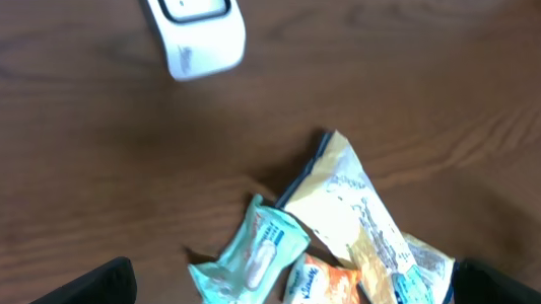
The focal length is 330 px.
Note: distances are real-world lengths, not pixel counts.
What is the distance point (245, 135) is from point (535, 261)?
1.363 ft

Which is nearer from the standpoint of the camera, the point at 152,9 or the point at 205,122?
the point at 152,9

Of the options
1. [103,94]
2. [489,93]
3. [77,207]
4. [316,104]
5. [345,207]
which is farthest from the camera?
[489,93]

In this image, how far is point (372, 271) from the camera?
1.004ft

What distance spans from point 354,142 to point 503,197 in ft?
0.767

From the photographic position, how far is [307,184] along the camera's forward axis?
0.948ft

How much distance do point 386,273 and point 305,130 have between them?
0.180 meters

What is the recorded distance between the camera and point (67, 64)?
0.347 m

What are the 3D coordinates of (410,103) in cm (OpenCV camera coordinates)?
(19.5, -6.7, 44.8)

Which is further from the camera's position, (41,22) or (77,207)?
(41,22)

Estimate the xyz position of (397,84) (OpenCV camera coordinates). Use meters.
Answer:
(0.178, -0.095, 0.454)

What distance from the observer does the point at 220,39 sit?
1.115 feet

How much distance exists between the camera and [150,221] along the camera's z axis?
1.022 feet

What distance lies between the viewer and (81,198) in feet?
1.000

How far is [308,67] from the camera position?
0.425 metres

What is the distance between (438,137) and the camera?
43.9cm

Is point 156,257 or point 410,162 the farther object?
point 410,162

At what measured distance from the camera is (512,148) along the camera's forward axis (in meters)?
0.470

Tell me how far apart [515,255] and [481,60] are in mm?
315

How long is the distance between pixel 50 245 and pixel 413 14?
564mm

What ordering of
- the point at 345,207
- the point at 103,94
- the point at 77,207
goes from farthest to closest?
the point at 103,94 → the point at 77,207 → the point at 345,207

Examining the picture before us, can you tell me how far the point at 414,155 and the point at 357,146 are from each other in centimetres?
8.3

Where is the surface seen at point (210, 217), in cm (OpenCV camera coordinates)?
(-5.8, 6.4, 32.6)
